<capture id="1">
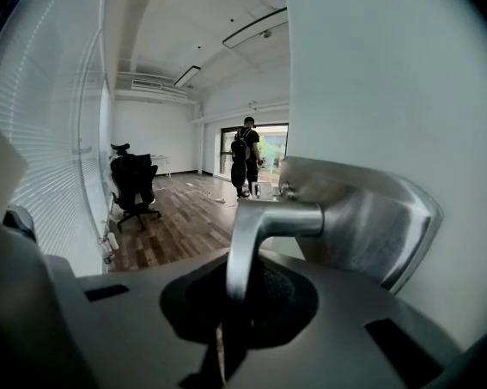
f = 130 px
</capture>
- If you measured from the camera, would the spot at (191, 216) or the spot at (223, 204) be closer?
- the spot at (191, 216)
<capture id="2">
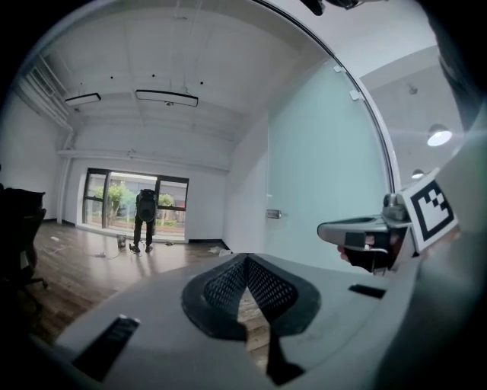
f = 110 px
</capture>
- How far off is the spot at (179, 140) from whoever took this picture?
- around 8.6 feet
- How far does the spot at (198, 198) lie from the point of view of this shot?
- around 9.4 feet
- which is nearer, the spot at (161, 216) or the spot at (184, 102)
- the spot at (184, 102)
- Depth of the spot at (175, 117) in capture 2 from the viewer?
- around 7.8 feet
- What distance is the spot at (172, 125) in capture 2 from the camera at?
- around 8.1 feet
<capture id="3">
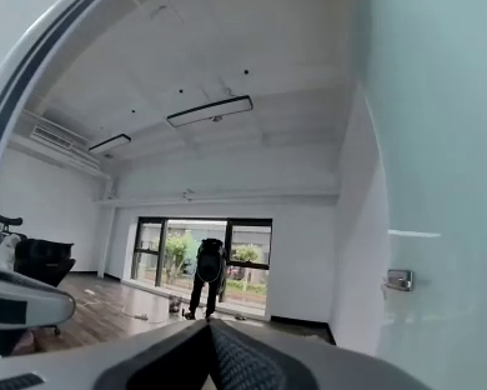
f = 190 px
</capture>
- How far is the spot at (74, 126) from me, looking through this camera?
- around 10.0 feet
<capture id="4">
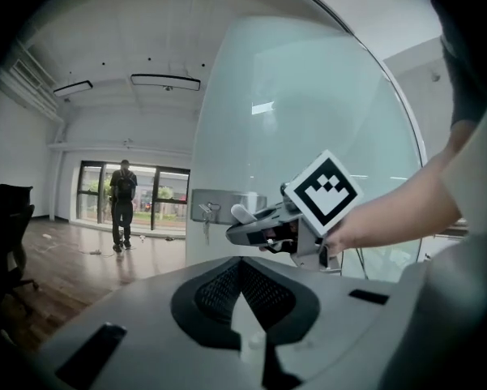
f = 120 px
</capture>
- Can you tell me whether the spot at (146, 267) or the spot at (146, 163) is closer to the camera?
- the spot at (146, 267)
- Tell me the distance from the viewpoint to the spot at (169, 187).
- around 9.0 feet
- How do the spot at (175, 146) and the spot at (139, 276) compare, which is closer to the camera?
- the spot at (139, 276)
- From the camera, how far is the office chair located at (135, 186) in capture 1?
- around 3.9 feet
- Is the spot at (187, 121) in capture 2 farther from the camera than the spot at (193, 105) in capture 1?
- no
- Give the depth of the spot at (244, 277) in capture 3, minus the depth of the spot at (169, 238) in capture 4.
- 2.5 feet
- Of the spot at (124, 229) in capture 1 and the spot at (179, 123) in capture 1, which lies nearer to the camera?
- the spot at (124, 229) in capture 1
